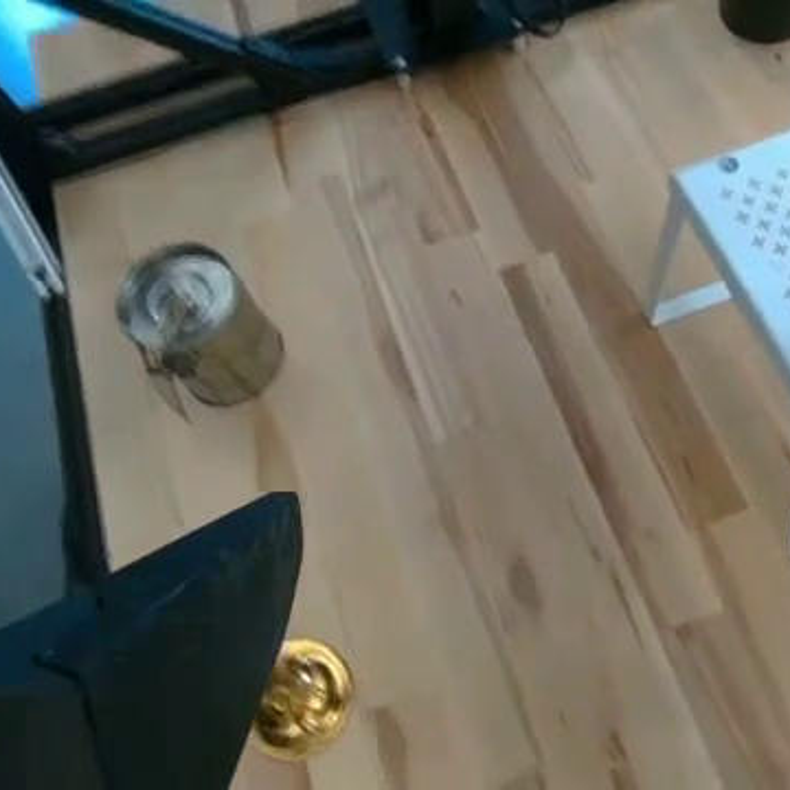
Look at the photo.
Should the hand be moved left or right to match up with the squat silver cylinder near column 207, row 339?
I'm going with left.
Distance the end effector must still advance to come level with the squat silver cylinder near column 207, row 339?
0.327 meters from the fingertips.
